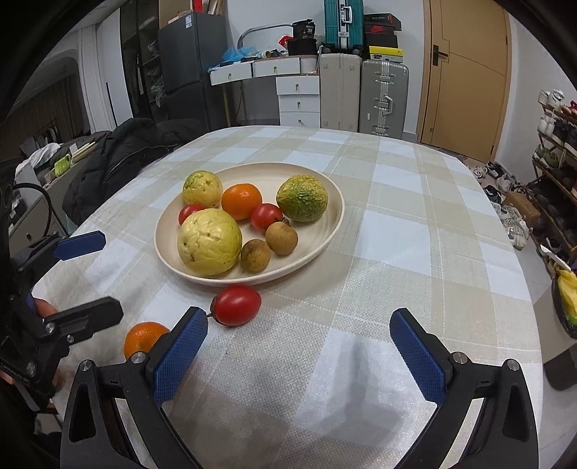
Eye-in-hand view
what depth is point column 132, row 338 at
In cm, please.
Point column 132, row 338 sits about 10.3 cm away.
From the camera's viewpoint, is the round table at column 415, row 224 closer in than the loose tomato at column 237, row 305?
No.
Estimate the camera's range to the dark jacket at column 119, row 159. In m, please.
About 0.542 m.
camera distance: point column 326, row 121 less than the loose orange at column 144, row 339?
No.
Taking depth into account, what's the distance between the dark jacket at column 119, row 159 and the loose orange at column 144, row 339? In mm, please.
Around 788 mm.
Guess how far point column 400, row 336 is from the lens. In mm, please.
Close to 95 mm.
